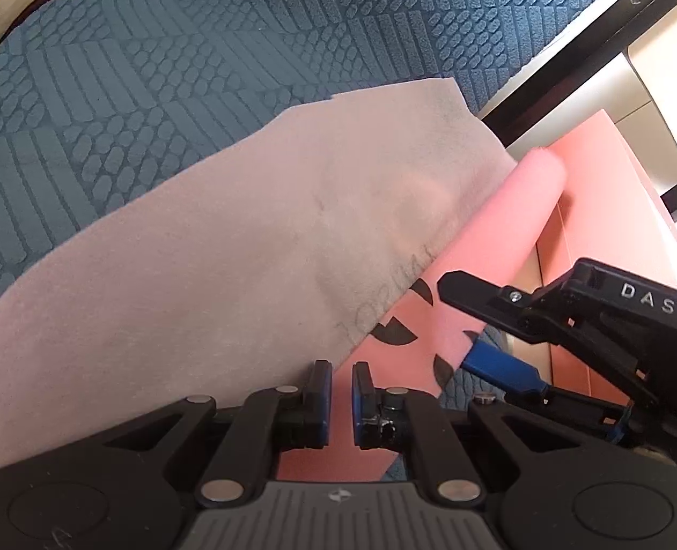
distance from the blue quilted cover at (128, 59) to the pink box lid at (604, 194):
0.371 metres
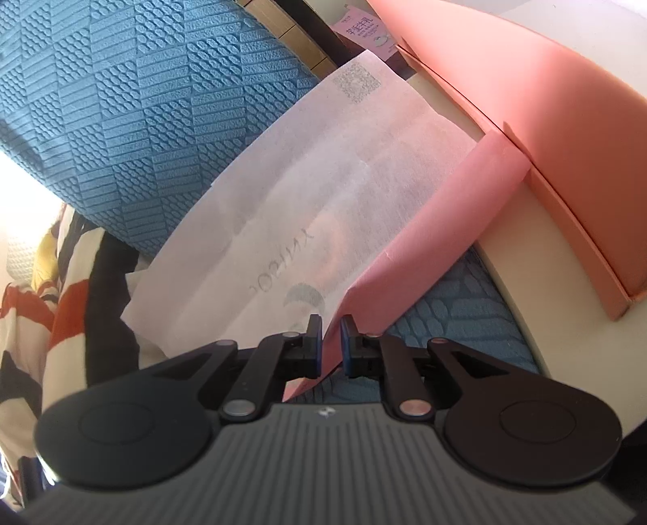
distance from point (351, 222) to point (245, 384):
0.162 metres
